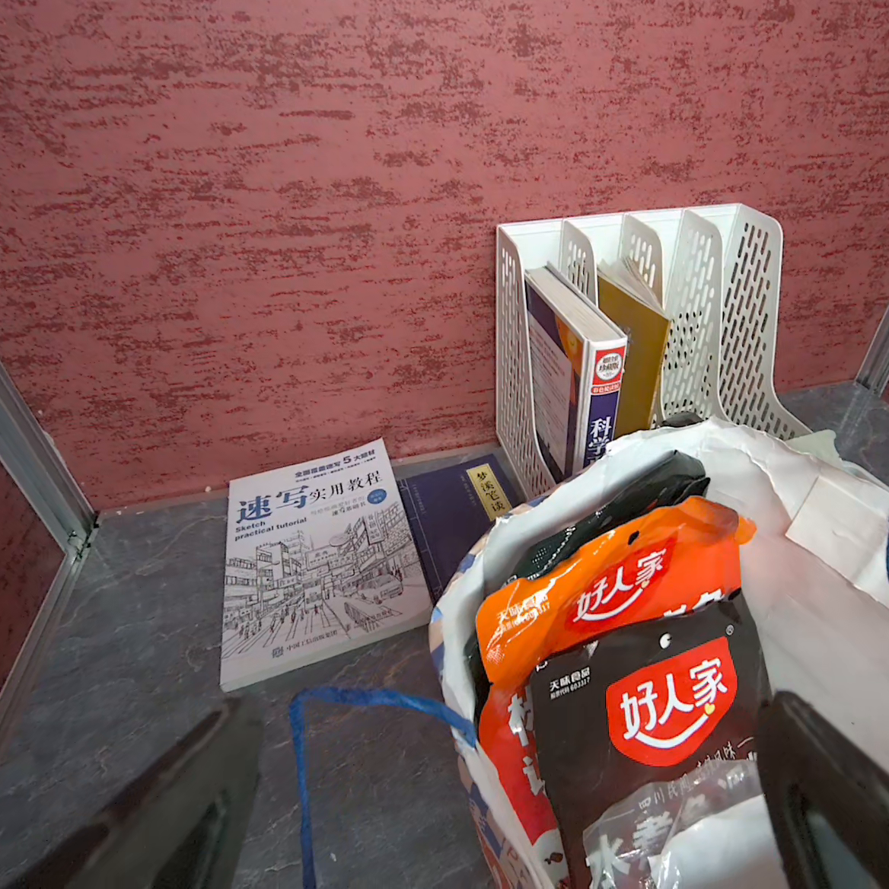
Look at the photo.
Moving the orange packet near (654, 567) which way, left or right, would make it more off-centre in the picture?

right

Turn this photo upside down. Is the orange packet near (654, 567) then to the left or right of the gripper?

left

